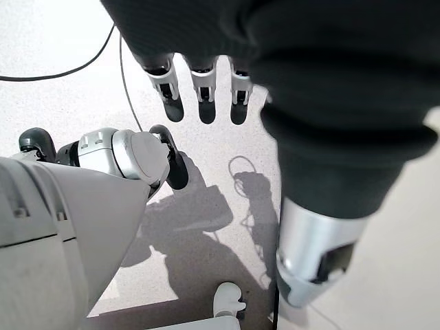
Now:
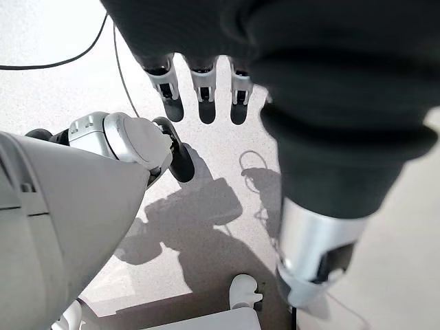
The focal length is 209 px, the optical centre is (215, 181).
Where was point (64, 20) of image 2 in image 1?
[72, 27]
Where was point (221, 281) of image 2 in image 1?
[206, 288]
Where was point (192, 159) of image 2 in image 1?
[187, 165]
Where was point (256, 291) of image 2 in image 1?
[239, 300]
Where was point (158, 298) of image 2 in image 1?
[142, 303]
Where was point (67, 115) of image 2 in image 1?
[66, 116]
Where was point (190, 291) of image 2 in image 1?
[175, 297]
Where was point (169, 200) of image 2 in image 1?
[161, 205]
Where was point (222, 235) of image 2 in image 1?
[210, 242]
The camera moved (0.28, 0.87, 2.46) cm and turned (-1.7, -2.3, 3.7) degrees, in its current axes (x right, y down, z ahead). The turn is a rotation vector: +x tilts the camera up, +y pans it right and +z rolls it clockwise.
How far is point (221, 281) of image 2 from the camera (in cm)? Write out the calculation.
In image 1: (206, 288)
Lens distortion: small
Corrected for the turn = (206, 288) rotated by (1.7, 2.3, -3.7) degrees = (221, 280)
Disparity in y = 280 - 281 = -1 px, too small to triangulate
Depth by eye ≈ 70.4 cm
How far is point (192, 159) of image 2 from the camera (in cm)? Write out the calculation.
In image 1: (187, 165)
Lens distortion: small
Corrected for the turn = (187, 165) rotated by (1.7, 2.3, -3.7) degrees = (194, 160)
Disparity in x = 194 - 192 = 2 px, too small to triangulate
Depth by eye ≈ 63.8 cm
